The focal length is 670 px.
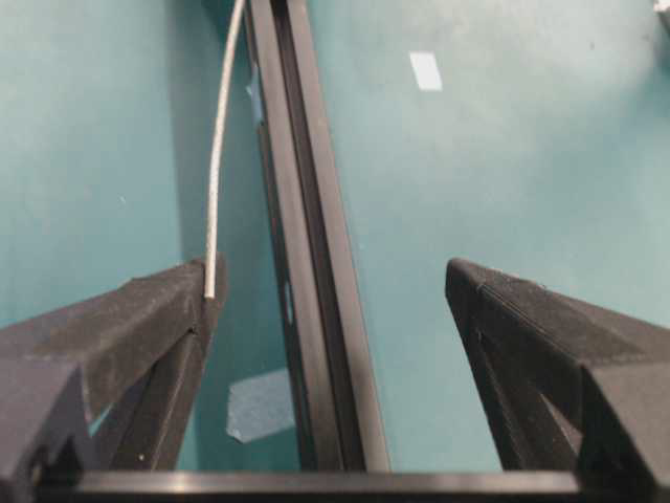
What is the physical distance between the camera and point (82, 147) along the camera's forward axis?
23.0 centimetres

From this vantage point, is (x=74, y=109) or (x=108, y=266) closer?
(x=108, y=266)

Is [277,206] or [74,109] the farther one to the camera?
[74,109]

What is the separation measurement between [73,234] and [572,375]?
0.548 feet

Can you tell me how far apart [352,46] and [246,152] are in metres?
0.072

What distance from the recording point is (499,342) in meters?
0.136

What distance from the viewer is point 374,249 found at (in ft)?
0.775

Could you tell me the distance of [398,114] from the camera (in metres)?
0.266

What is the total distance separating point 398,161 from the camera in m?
0.256

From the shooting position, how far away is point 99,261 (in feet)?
0.701

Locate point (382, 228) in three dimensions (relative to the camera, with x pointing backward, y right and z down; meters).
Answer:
(-0.241, 0.021, -0.006)

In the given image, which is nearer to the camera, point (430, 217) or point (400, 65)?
point (430, 217)

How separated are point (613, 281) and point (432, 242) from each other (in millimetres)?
72

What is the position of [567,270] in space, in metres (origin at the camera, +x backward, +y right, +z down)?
(-0.249, 0.091, 0.009)

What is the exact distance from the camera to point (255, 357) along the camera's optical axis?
21.0 centimetres

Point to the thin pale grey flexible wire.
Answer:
[215, 189]

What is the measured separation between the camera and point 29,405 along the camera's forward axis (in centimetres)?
8.9

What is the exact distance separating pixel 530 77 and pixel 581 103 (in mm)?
25
